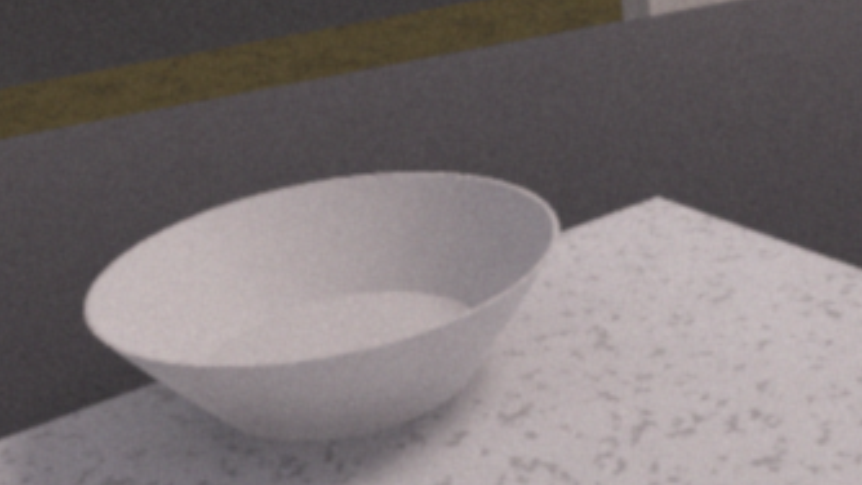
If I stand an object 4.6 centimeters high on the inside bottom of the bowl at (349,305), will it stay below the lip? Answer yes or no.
No.
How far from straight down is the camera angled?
About 69°.
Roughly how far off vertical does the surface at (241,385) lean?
About 35°.
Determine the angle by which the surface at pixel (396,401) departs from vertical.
About 38°.
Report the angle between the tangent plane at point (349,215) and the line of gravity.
About 36°.
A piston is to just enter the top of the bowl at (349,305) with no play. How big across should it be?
About 10.9 centimeters.
